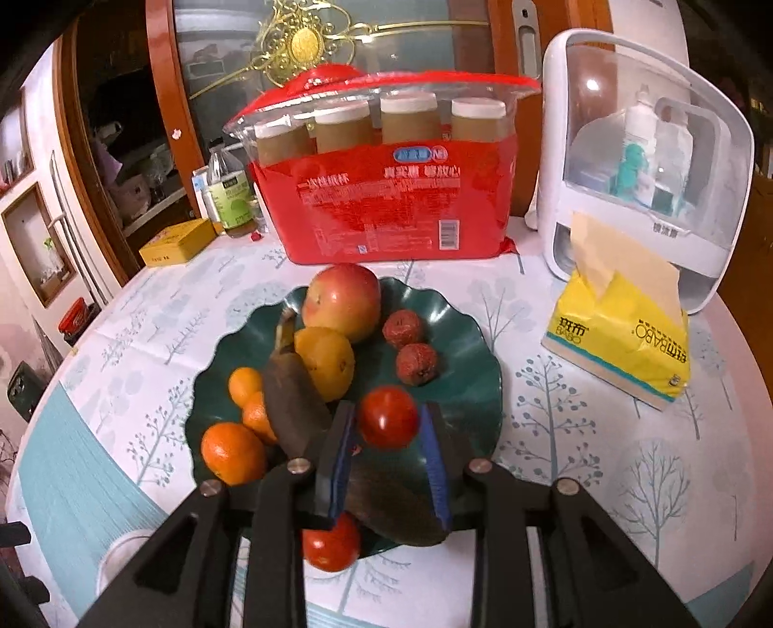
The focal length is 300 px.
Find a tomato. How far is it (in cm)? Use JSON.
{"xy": [387, 415], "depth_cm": 11.2}
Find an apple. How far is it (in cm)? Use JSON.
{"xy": [342, 302], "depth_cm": 21.8}
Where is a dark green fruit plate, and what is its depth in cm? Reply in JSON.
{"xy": [468, 387], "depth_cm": 20.0}
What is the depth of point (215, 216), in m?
0.494
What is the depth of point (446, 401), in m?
0.203
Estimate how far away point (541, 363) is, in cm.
22.1
